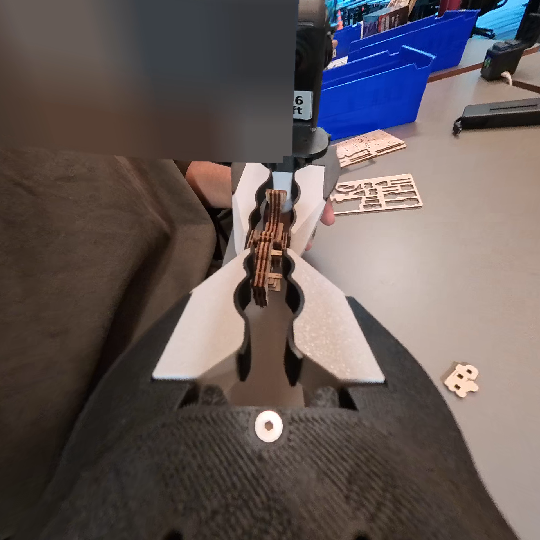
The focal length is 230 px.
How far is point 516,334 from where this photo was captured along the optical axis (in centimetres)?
18.1

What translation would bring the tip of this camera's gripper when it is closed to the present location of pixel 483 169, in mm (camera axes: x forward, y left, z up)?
(172, -306, 130)

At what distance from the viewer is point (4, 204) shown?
13.3 centimetres

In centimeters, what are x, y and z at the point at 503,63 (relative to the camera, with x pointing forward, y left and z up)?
(49.6, -51.2, 45.3)

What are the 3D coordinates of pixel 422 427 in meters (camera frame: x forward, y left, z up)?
(0.053, -0.036, -0.037)

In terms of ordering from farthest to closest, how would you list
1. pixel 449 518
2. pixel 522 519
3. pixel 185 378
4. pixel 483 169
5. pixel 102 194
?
pixel 483 169 → pixel 102 194 → pixel 522 519 → pixel 185 378 → pixel 449 518

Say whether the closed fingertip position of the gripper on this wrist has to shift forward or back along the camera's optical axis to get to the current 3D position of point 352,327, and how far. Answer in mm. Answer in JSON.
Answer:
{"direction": "back", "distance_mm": 73}

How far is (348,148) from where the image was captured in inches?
17.94

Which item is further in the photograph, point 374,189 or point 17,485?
point 374,189

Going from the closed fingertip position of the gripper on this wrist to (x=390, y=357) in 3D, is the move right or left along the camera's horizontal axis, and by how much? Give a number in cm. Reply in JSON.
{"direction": "right", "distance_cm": 3.7}

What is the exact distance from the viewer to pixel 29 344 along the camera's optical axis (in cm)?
13.5

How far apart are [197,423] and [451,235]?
1.048ft

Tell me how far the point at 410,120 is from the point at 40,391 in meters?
0.681

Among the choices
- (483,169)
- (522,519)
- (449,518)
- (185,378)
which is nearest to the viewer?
(449,518)

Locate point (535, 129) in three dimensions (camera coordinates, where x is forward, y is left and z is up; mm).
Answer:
(356, -417, 220)

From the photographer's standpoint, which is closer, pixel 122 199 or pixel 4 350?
pixel 4 350

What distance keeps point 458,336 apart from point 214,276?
0.211 meters

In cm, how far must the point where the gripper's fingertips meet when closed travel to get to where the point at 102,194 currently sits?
15.2

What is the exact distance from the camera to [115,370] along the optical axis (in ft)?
0.213

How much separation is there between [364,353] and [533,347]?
0.203 m

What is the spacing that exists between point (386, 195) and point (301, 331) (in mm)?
338

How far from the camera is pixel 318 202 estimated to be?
0.176 meters

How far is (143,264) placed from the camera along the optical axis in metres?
0.226

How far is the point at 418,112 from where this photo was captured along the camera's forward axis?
50.7 centimetres

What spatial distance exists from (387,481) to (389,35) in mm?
1124

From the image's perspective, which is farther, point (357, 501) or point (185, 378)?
point (185, 378)

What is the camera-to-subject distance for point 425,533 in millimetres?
37
